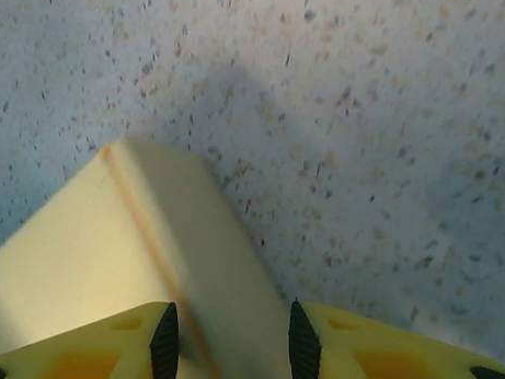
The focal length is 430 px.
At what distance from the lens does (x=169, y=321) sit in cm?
8.3

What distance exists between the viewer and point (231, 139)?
13.9cm

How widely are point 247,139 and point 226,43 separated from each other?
3.4 centimetres

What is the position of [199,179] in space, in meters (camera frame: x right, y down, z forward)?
(-0.016, -0.003, 0.133)

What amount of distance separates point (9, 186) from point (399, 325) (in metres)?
0.170

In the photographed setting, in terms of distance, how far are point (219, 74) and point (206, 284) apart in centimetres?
7.2

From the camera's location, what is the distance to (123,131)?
0.159 meters

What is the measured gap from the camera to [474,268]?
109 mm

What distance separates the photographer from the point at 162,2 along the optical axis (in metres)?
0.153

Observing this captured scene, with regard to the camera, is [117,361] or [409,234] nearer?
[117,361]

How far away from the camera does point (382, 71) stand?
11.9cm

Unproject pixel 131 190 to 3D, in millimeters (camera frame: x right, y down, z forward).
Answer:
(-30, 0, 106)

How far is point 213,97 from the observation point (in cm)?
14.2

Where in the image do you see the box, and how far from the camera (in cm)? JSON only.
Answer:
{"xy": [149, 247], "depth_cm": 10.3}

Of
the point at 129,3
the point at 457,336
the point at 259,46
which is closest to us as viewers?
the point at 457,336

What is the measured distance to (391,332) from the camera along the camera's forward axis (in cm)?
7.6

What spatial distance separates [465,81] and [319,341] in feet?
0.253

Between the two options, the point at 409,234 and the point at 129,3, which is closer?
the point at 409,234
